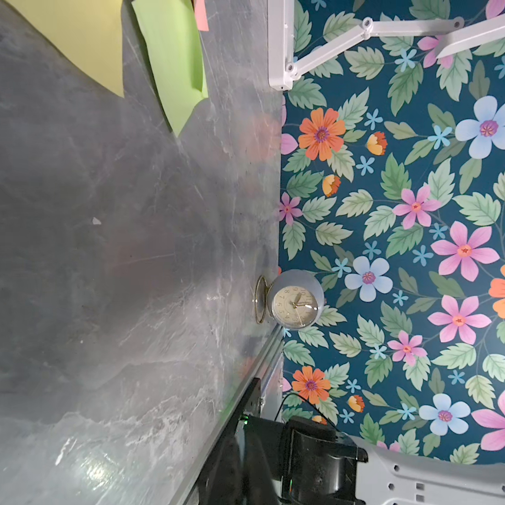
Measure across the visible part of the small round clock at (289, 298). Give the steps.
Actual span ≈ 8.7 cm
Edges: (287, 271), (292, 329)
Span in the image = √((292 - 287)² + (329 - 271)²) = 58 px
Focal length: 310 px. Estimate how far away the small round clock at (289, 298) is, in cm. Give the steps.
Depth = focal length · actual span / span in the image = 310 · 8.7 / 58 = 46.5 cm
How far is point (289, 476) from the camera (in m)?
0.07
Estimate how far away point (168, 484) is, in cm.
25.8
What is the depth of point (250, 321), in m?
0.46
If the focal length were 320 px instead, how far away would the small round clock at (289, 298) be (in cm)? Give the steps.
Depth = focal length · actual span / span in the image = 320 · 8.7 / 58 = 48.0 cm
